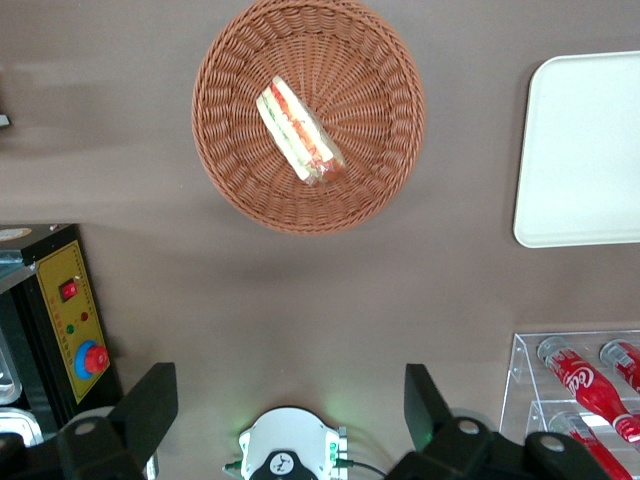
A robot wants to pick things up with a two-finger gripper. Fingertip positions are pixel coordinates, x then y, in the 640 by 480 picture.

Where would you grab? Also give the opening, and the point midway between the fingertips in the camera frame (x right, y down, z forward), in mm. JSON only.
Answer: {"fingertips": [[281, 167], [325, 118]], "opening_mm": 77, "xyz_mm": [-23, -118, 451]}

